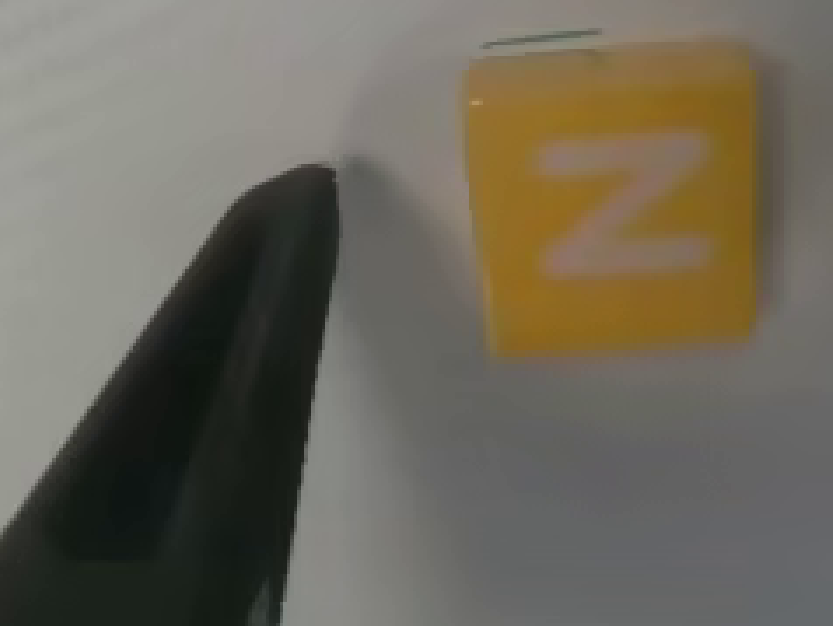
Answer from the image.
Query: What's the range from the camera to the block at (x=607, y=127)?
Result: ~0.112 m
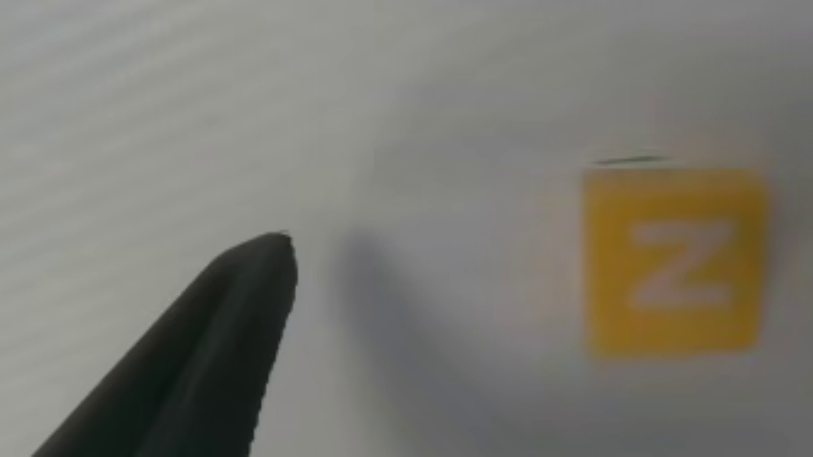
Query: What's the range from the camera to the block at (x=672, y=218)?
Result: ~0.129 m
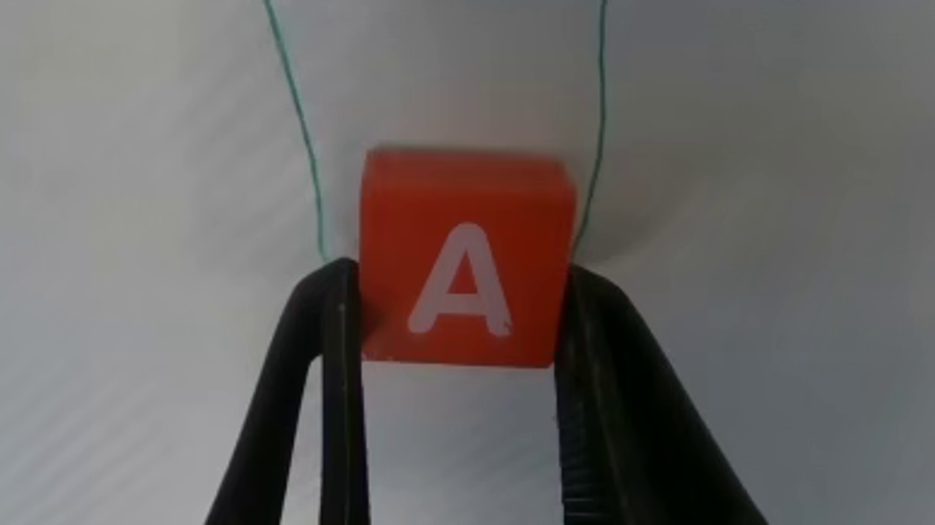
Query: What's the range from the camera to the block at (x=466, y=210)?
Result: ~0.106 m
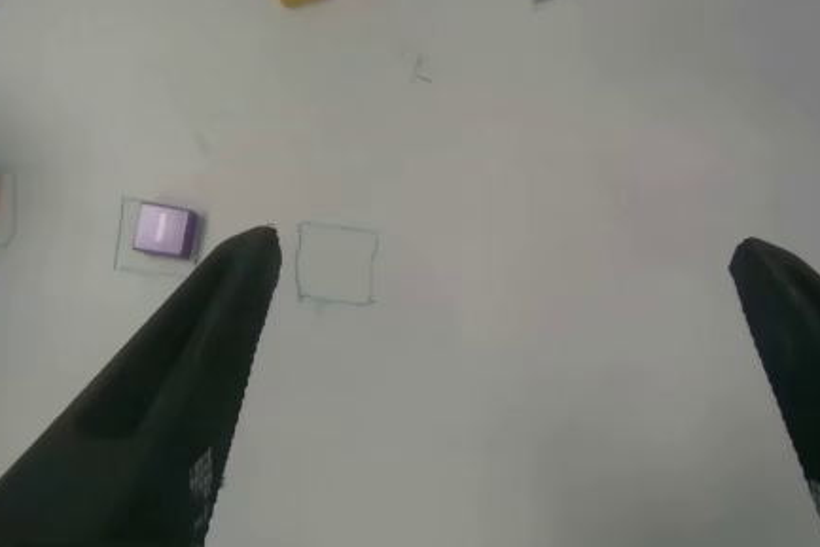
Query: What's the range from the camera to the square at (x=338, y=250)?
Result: ~0.391 m
